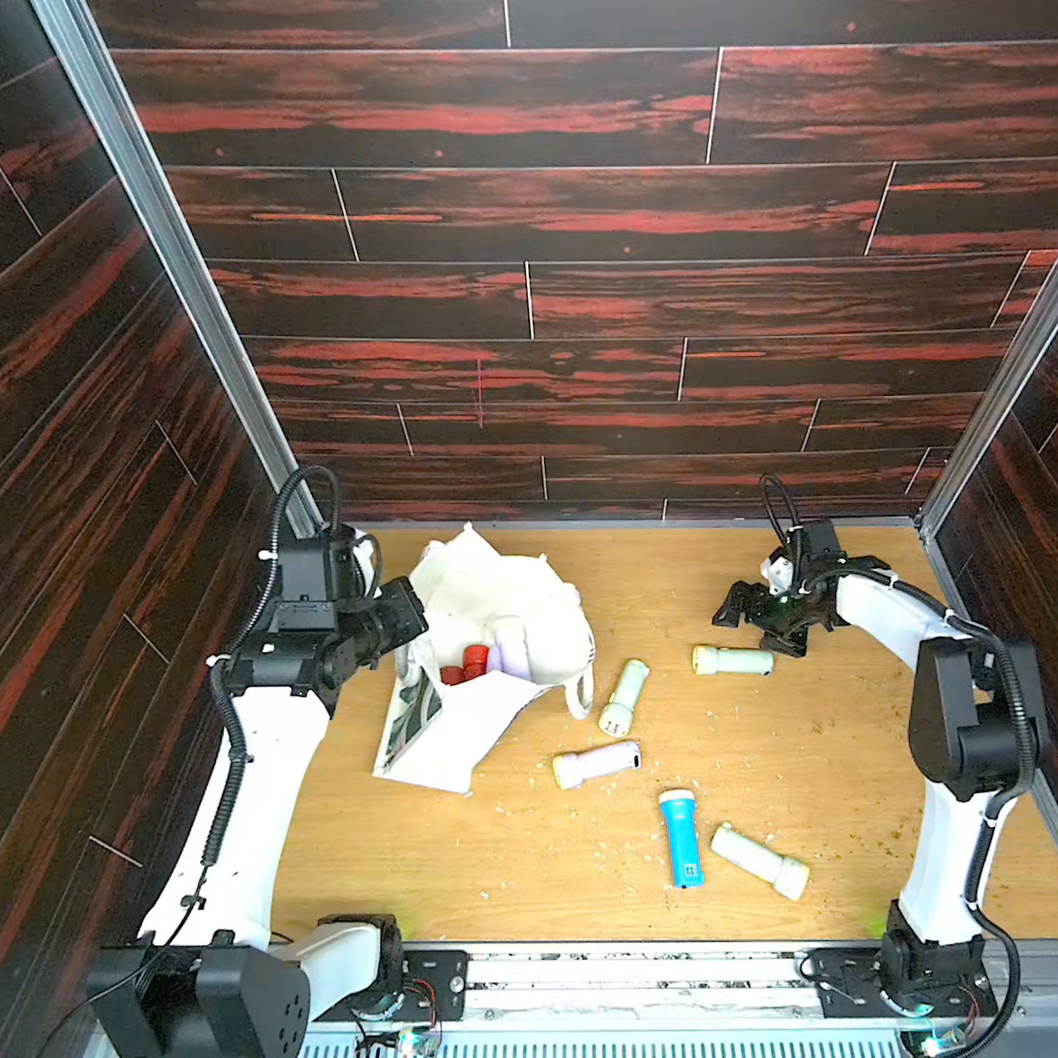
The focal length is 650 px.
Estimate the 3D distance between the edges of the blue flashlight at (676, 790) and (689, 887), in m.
0.117
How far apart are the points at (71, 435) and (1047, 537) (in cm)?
124.0
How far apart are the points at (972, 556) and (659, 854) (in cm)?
76.2
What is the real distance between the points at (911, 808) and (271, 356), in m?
1.133
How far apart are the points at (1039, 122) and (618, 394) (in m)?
0.594
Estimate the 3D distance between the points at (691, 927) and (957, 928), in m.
0.295
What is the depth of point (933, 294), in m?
0.902
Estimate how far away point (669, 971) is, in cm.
77.7
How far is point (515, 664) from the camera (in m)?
0.925
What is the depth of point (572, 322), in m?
0.924
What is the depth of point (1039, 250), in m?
0.867
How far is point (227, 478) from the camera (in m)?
0.982
